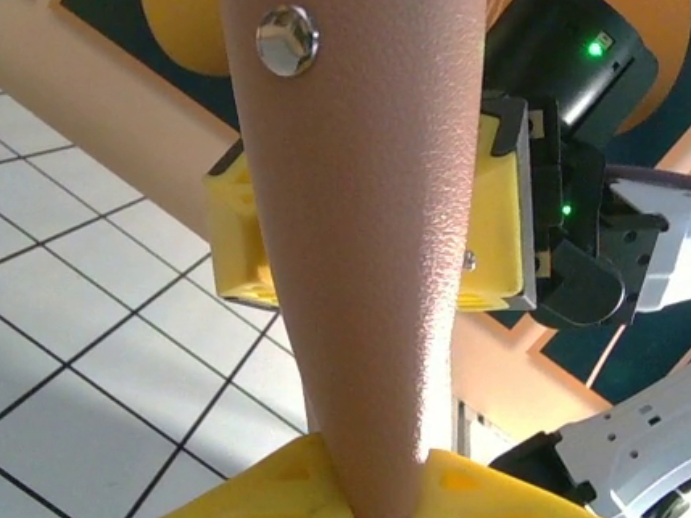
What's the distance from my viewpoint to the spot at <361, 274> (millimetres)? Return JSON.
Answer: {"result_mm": 65}
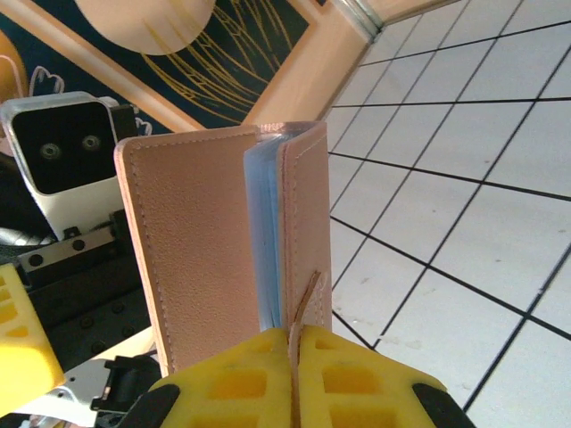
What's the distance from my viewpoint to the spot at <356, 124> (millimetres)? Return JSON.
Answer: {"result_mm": 597}
